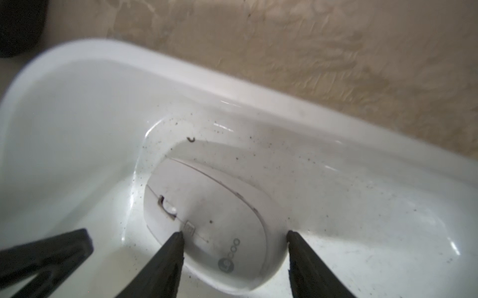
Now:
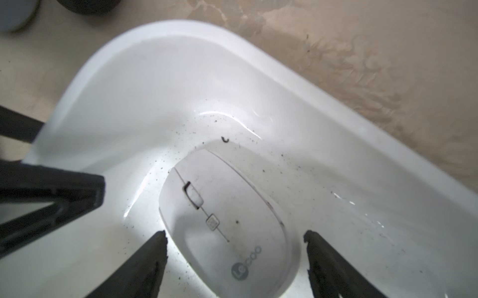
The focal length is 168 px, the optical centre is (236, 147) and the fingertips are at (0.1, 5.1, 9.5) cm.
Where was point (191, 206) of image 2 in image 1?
[168, 218]
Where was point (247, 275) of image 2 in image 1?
[233, 267]
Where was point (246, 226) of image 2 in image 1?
[220, 223]
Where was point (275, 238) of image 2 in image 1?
[251, 226]
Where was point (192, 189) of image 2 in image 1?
[166, 201]
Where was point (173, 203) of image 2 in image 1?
[154, 218]
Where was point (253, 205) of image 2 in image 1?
[223, 200]
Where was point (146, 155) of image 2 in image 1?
[122, 178]
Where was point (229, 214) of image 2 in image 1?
[202, 216]
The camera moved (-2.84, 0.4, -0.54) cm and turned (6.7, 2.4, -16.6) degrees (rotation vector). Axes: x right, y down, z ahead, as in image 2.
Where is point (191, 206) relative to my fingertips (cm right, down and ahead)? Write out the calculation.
In image 1: (168, 218)
Lens distortion: small
With the camera's turn undone = (168, 218) rotated by (-6.7, -2.4, 16.6) degrees = (134, 218)
Shift in x = 134 - 191 = -57 px
Pixels from centre = 134 - 236 = -102 px
Depth = (focal length × move right - pixels from centre × move ahead) / shift = (168 × (-2.84) - (-102) × (-0.54)) / (-57) = (-477.12 - 55.08) / (-57) = -532.2 / (-57) = 9.3 cm
Right of the camera ≈ -2.5 cm
Down from the camera ≈ 3.1 cm
From the fingertips = (right, down, depth) - fingertips = (-2.5, 3.1, 9.3) - (0.1, 5.1, 9.5) = (-2.6, -2.0, -0.2) cm
Would the fingertips close on that exact spot? no
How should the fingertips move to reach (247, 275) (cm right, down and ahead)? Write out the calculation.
In image 1: (233, 267)
Lens distortion: small
With the camera's turn undone = (233, 267) rotated by (-6.7, -2.4, 16.6) degrees = (185, 292)
Shift in x = 185 - 247 = -62 px
Pixels from centre = 185 - 236 = -51 px
Depth = (focal length × move right - pixels from centre × move ahead) / shift = (168 × (-2.84) - (-51) × (-0.54)) / (-62) = (-477.12 - 27.54) / (-62) = -504.66 / (-62) = 8.1 cm
Right of the camera ≈ 0.5 cm
Down from the camera ≈ 5.8 cm
From the fingertips = (right, down, depth) - fingertips = (0.5, 5.8, 8.1) - (0.1, 5.1, 9.5) = (0.4, 0.7, -1.4) cm
Would the fingertips close on that exact spot? yes
